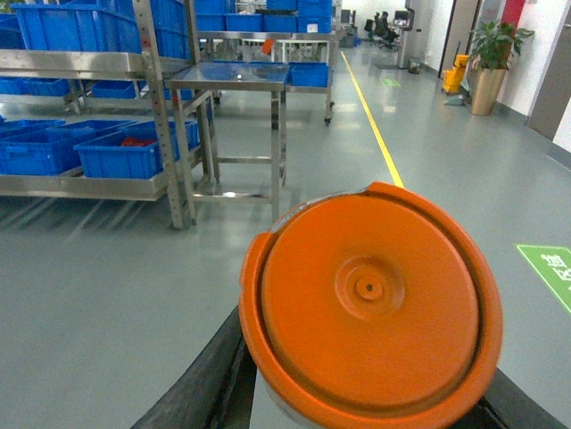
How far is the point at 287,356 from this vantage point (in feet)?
0.212

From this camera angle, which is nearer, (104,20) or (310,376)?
(310,376)

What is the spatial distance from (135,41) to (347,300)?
189.4 centimetres

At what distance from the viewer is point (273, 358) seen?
0.212 feet

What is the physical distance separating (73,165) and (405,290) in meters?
2.138

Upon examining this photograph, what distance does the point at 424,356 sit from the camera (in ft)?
0.211

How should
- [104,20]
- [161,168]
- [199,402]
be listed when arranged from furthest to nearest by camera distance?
1. [161,168]
2. [104,20]
3. [199,402]

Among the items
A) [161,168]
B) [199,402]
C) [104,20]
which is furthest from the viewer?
[161,168]

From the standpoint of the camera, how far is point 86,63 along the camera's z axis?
1401mm

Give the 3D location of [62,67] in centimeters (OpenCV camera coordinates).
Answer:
(-91.2, -61.7, 141.0)

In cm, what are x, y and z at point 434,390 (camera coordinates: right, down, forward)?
(2.5, 2.9, 6.2)

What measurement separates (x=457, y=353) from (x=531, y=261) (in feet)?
6.886

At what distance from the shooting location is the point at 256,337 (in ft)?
0.215

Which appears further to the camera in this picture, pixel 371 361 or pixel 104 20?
pixel 104 20

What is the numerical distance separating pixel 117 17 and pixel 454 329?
1.796 meters

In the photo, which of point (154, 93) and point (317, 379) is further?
point (154, 93)

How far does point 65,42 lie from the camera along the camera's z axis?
54.49 inches

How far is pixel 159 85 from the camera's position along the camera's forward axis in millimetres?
1563

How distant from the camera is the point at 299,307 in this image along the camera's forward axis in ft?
0.219

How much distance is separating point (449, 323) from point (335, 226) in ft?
0.089

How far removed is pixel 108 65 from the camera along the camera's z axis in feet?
4.598

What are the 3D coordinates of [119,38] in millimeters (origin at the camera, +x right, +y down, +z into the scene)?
(-718, -764, 1476)

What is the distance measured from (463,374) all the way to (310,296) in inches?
1.19
